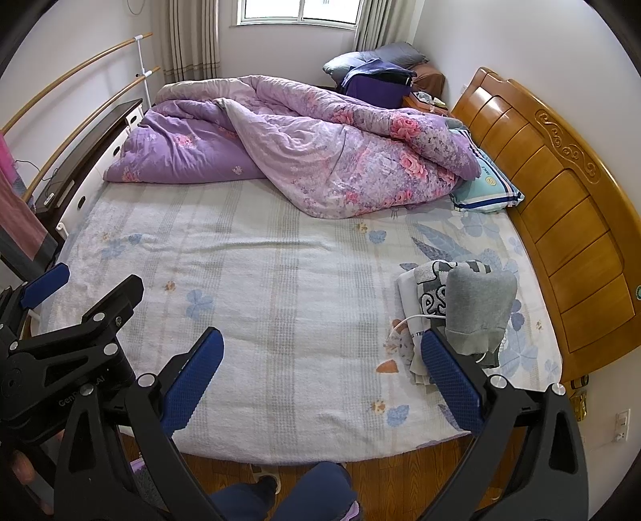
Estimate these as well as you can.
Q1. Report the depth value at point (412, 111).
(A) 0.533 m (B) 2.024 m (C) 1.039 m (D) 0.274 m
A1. (C)

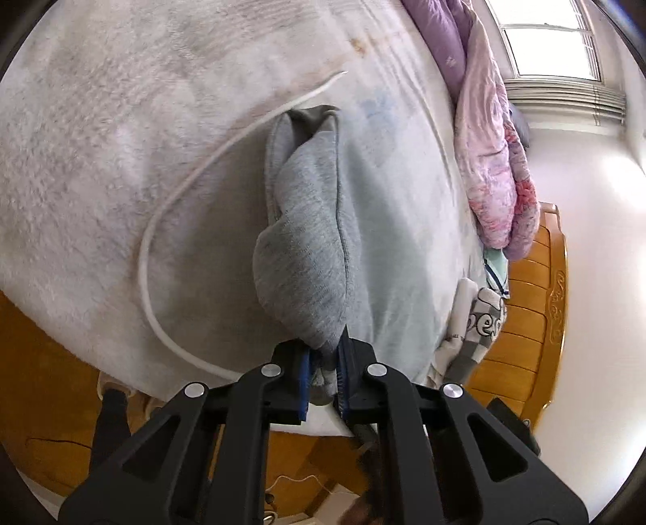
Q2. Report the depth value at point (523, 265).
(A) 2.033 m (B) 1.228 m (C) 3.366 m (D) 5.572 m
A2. (B)

